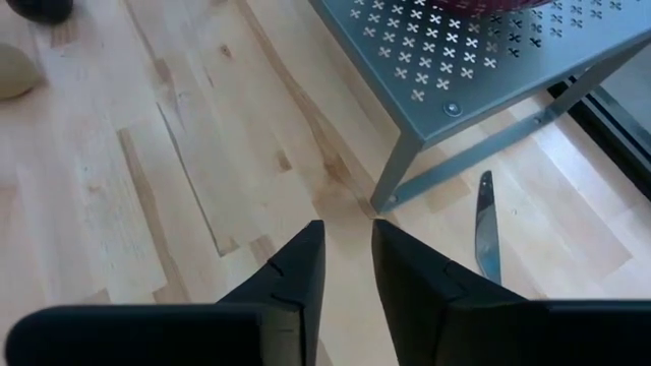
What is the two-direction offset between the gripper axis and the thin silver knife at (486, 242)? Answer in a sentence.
The alignment correction needed for the thin silver knife at (486, 242) in the gripper frame is 12.6 centimetres to the right and 9.0 centimetres down.
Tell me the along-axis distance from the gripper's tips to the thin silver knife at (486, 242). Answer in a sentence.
In the pointing direction, the distance still to close between the jaws and the thin silver knife at (486, 242) is 14.7 centimetres.
